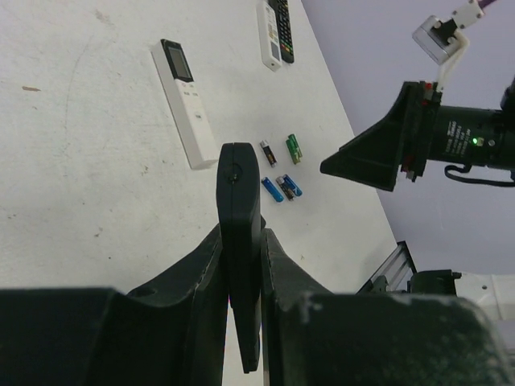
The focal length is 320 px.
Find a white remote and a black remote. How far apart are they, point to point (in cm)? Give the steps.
White remote: at (183, 96), depth ≈ 35.1 cm
Black remote: at (288, 44), depth ≈ 64.0 cm
Offset across the image ≈ 24.7 cm
Depth offset = 64.0 − 35.1 = 28.9 cm
Total distance = √(offset across the image² + depth offset²) = √(24.7² + 28.9²) = 38.0 cm
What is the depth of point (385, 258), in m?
0.71
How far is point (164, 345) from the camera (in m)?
0.05
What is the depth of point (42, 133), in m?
0.25
